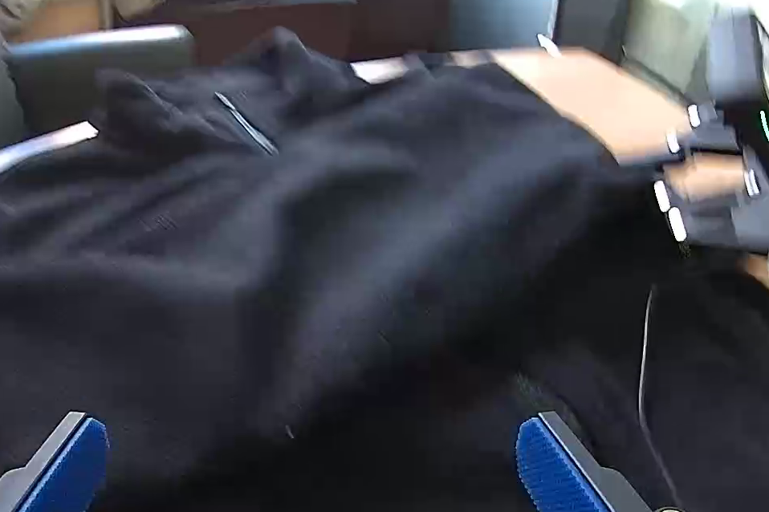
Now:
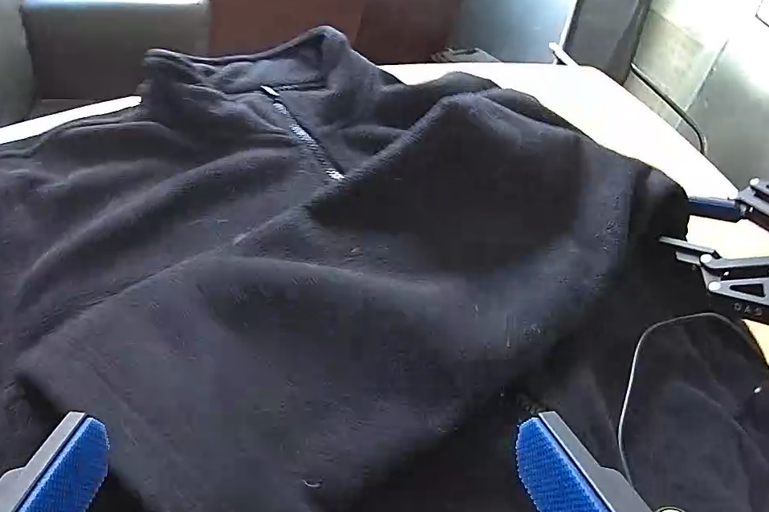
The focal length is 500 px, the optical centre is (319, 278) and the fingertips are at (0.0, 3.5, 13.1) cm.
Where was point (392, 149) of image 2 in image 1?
[346, 141]
